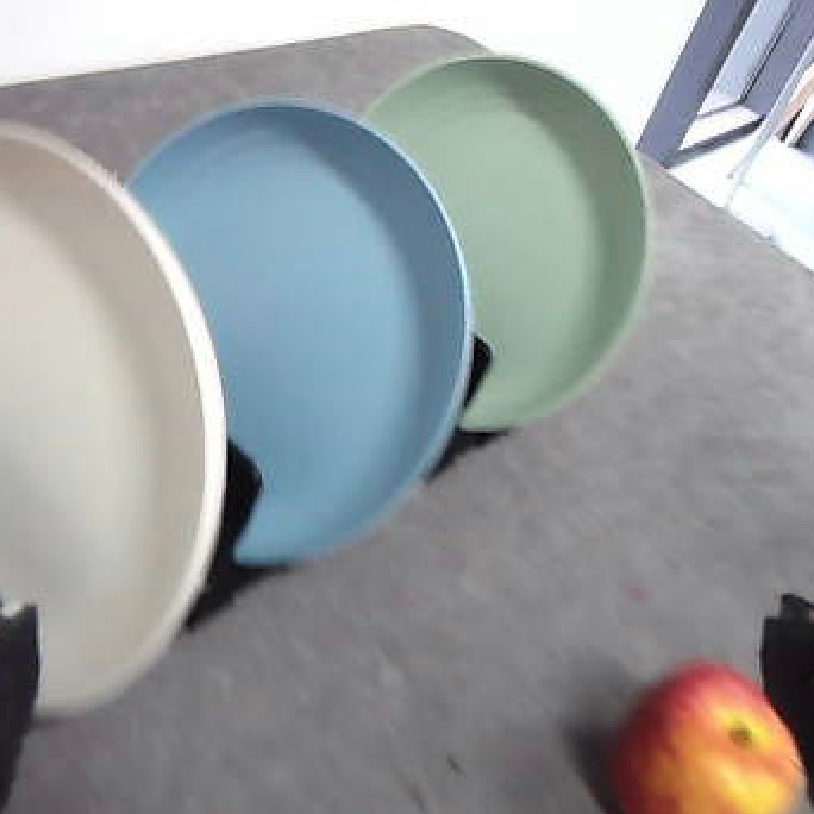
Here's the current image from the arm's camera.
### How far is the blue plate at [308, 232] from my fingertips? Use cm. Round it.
~37 cm.

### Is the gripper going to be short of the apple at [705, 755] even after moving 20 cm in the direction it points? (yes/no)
Yes.

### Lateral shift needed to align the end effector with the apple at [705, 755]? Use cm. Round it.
12 cm right.

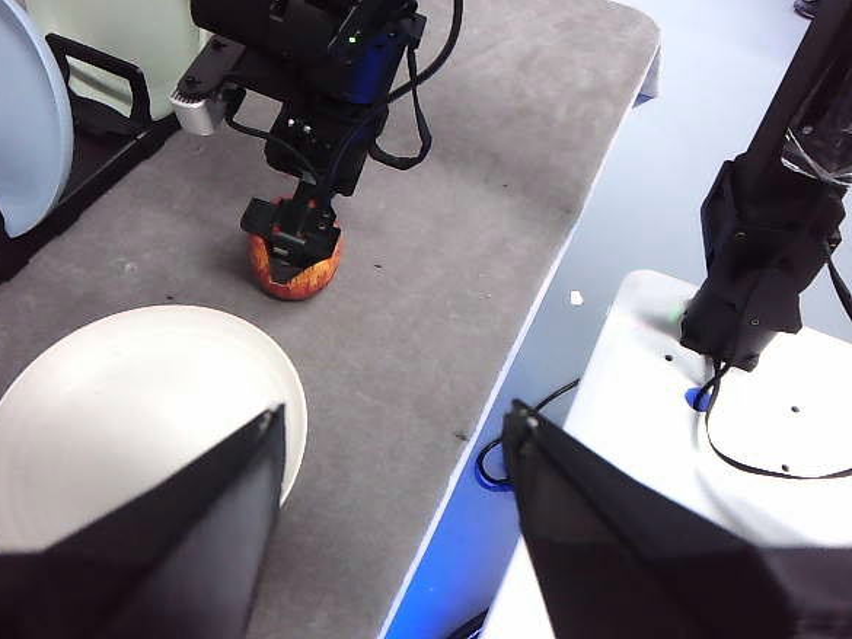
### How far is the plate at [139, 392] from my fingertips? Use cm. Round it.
~38 cm.

